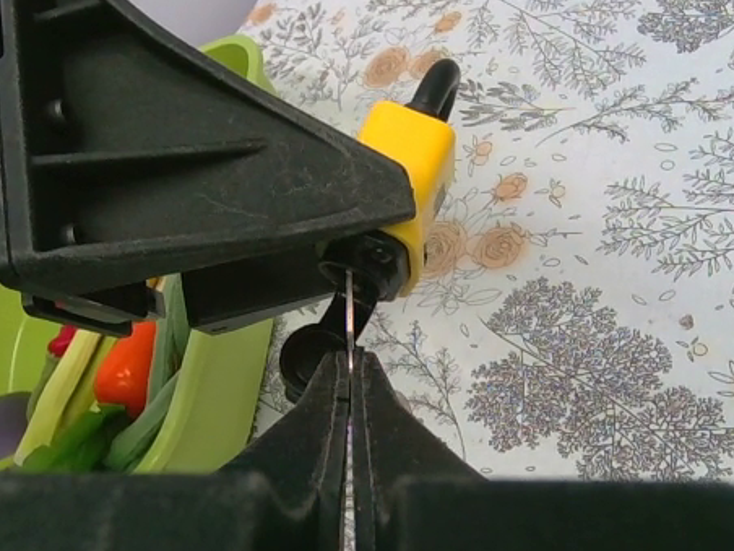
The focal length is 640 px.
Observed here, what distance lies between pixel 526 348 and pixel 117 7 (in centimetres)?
24.0

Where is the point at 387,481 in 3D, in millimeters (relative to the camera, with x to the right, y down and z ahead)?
(2, 25, 76)

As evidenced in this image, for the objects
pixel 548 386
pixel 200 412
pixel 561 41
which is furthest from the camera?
pixel 561 41

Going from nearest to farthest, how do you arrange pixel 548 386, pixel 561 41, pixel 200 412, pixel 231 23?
pixel 548 386
pixel 200 412
pixel 561 41
pixel 231 23

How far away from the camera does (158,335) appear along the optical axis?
341 millimetres

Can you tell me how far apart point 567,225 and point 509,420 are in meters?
0.11

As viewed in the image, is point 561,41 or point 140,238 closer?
point 140,238

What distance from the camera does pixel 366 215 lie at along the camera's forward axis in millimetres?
138

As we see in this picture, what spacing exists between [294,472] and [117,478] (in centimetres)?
4.8

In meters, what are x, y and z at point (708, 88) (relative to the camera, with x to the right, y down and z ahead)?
(0.175, -0.096, 0.329)

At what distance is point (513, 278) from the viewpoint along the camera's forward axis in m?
0.34

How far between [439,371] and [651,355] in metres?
0.10

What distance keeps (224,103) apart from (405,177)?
4.4cm

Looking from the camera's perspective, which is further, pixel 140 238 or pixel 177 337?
pixel 177 337

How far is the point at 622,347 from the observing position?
29.0 cm

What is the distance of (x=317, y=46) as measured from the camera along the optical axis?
0.56 m

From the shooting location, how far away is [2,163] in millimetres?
128

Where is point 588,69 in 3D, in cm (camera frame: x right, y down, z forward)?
(13.1, -12.2, 37.9)

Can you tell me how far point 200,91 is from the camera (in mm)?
145

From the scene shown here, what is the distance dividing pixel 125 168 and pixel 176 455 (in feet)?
0.72

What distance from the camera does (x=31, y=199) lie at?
0.13 metres

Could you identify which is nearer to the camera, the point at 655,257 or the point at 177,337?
the point at 655,257

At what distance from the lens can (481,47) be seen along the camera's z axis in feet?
1.44
